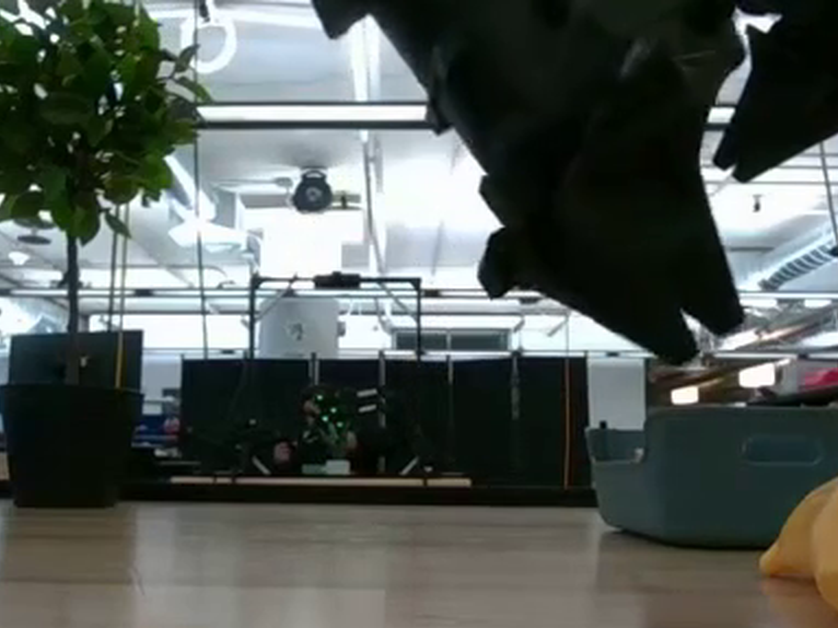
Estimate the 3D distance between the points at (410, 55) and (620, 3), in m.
0.120
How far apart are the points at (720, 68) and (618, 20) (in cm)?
12.7
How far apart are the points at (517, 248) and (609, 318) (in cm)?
5.5
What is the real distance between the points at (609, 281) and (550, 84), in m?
0.103
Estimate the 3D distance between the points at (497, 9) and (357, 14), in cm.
8.0
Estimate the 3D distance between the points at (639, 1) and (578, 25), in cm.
1.7
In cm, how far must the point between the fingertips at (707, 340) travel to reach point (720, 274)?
3.0
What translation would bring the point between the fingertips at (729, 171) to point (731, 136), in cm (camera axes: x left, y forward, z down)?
1.1, -2.6, -1.3
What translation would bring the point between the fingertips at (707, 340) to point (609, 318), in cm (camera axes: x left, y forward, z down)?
2.9, 2.3, -1.1
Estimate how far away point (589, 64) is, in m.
0.187
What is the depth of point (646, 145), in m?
0.234
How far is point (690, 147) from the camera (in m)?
0.237
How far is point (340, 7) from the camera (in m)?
0.304
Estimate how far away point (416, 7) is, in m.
0.274
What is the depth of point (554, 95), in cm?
20.9
